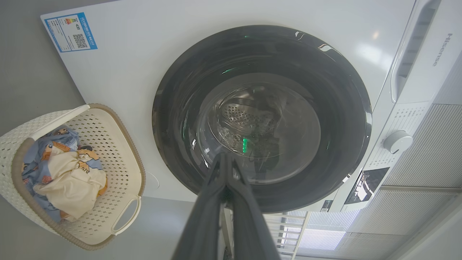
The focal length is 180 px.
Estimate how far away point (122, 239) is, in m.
0.59
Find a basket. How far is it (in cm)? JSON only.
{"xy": [92, 119], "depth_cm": 40.3}
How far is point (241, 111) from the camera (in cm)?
44.5
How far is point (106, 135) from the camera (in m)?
0.43
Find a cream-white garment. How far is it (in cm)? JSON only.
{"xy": [71, 191], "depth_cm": 35.2}
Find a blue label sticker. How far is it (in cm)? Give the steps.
Position in the image: (68, 27)
Edge pixels: (67, 15), (74, 50)
Apparent size = √((74 - 67)² + (50 - 15)²) = 36 px
Actual size ≈ 6.6 cm
Depth = focal length × actual size / apparent size = 180 × 6.6 / 36 = 33.0 cm
